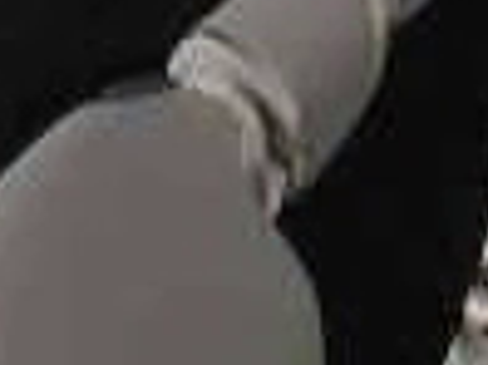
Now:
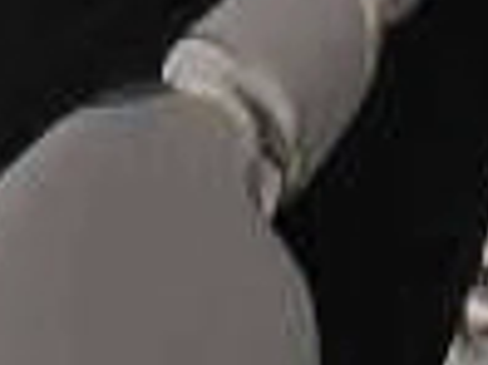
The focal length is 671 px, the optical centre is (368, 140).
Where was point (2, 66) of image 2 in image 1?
out of view
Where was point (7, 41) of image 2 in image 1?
out of view
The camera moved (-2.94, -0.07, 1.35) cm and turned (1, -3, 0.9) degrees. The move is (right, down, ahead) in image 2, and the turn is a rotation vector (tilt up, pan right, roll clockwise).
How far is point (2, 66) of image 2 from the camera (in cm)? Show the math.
Match in image 1: out of view, so can't triangulate
Estimated depth ≈ 107.6 cm
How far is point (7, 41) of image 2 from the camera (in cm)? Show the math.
Match in image 1: out of view, so can't triangulate
Estimated depth ≈ 109.5 cm
